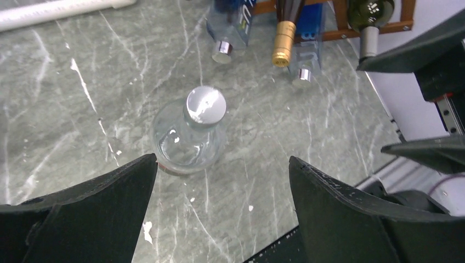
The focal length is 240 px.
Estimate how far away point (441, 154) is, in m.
0.202
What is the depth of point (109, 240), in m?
0.092
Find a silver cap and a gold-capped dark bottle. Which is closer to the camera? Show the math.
Silver cap: pixel (223, 47), depth ≈ 38.8 cm
Gold-capped dark bottle: pixel (284, 49), depth ≈ 34.3 cm
Comparison: 34.3 < 38.8
Closer to the camera: gold-capped dark bottle
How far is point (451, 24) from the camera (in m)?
0.214
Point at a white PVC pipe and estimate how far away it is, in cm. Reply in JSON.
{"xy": [31, 15], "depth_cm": 36.6}
